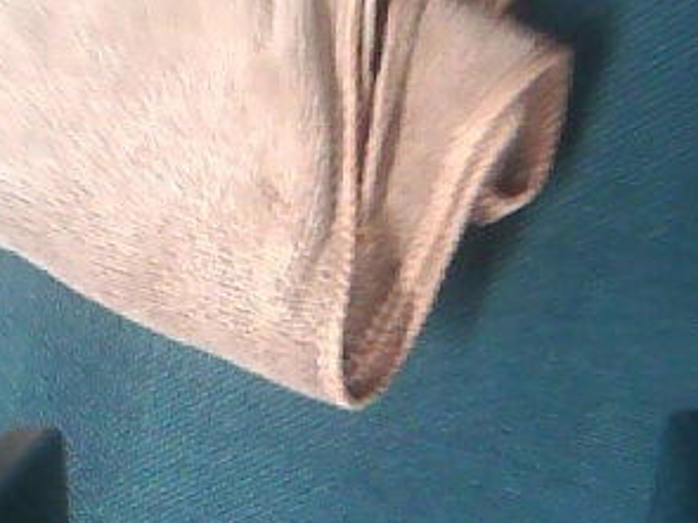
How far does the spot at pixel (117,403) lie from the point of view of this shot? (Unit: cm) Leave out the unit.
30.0
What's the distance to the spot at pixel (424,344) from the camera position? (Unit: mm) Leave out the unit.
267
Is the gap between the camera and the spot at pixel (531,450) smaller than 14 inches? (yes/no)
yes
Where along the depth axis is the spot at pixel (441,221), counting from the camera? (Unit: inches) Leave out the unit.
8.6
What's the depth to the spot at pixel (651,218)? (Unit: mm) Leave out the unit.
243
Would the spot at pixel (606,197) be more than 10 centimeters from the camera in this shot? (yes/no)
yes
